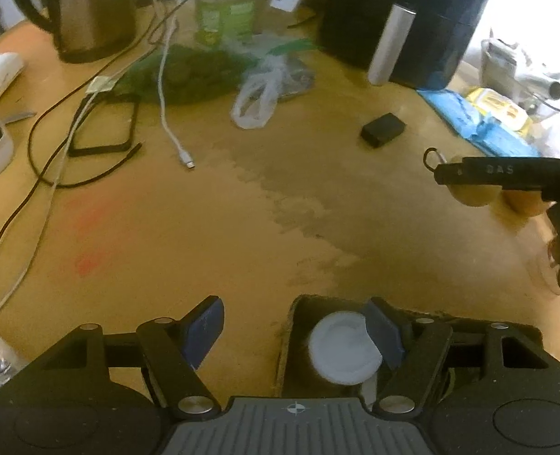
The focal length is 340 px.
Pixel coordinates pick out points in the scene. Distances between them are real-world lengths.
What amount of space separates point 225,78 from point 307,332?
1.129ft

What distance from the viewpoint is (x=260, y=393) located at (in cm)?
26.4

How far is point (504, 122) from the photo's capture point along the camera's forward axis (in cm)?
48.3

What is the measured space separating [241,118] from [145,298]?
0.25m

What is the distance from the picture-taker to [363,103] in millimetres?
479

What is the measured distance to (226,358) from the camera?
0.28 metres

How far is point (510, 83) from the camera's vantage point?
0.48 meters

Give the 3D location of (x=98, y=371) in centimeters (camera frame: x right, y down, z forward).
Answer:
(-4.5, 3.5, 7.1)

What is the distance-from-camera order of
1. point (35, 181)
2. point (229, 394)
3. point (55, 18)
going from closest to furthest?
1. point (229, 394)
2. point (35, 181)
3. point (55, 18)

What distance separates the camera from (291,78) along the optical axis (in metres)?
0.46

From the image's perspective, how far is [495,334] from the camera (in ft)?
0.26

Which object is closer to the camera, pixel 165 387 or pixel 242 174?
pixel 165 387

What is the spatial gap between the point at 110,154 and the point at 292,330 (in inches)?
11.63

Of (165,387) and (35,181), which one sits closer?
(165,387)

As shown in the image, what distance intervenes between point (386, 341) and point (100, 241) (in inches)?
11.81

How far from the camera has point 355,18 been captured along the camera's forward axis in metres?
0.46

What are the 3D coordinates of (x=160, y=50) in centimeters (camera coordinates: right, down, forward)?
(-17.5, -25.4, 42.8)

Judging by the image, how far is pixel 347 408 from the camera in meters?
0.06

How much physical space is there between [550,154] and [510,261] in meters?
0.23

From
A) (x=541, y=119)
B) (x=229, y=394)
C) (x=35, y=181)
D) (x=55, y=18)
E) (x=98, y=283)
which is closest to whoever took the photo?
(x=229, y=394)

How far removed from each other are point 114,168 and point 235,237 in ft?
0.55

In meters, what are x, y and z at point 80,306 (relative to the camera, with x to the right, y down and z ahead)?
(-0.189, 0.074, 0.278)

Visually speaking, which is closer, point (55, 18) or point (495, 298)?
point (495, 298)
